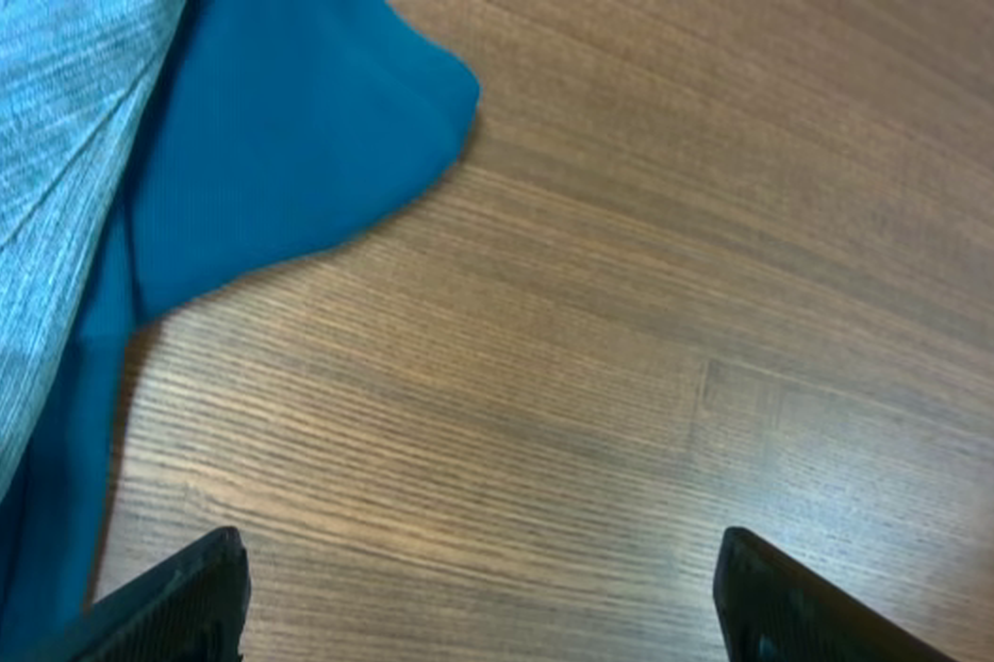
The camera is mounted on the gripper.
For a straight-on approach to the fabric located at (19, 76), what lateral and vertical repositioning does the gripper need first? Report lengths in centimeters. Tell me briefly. 11.2 centimeters to the left and 6.5 centimeters up should do it.
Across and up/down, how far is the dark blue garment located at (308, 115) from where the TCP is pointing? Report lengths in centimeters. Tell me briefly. You'd go 5.7 centimeters to the left and 5.1 centimeters up.
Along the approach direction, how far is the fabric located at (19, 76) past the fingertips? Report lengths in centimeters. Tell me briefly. Approx. 8.8 centimeters.
